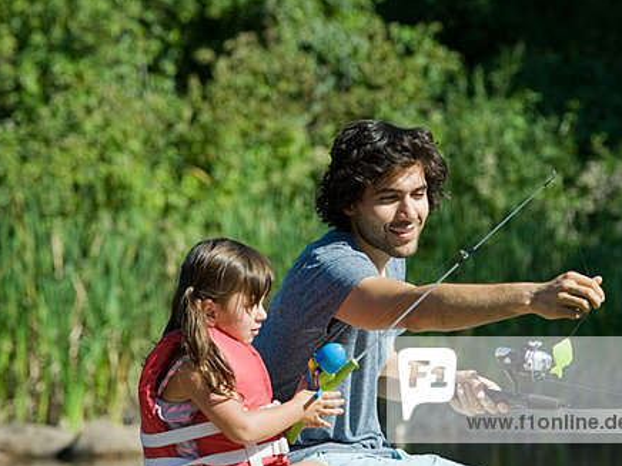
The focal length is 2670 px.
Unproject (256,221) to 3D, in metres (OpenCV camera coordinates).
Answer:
(-0.37, -0.08, 18.11)

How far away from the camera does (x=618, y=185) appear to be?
24.6 meters

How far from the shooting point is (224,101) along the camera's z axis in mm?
25841

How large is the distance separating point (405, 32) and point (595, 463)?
1564cm

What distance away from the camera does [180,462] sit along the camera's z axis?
5.62 m

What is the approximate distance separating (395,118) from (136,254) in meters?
7.68

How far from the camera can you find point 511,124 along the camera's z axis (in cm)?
2484

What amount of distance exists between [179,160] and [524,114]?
4.72 meters

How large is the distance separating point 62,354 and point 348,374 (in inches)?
440

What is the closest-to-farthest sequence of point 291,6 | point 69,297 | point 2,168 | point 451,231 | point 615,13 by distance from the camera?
point 451,231, point 69,297, point 2,168, point 291,6, point 615,13

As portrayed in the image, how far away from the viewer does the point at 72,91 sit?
27.1m

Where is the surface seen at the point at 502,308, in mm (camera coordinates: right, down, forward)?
(374, 147, 5209)

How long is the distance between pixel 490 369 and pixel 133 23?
23842 millimetres

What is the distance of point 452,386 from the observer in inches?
249

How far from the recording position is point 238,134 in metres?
24.7

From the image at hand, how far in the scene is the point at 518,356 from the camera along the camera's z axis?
19.7 feet

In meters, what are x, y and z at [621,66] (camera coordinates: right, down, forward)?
(4.42, -2.38, 38.08)

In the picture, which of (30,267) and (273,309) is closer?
(273,309)

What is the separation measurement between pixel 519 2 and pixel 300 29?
10.1 metres

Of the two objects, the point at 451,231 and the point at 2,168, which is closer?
the point at 451,231

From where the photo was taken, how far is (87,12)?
28663 millimetres

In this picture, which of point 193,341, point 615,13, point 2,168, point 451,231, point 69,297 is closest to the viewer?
point 193,341
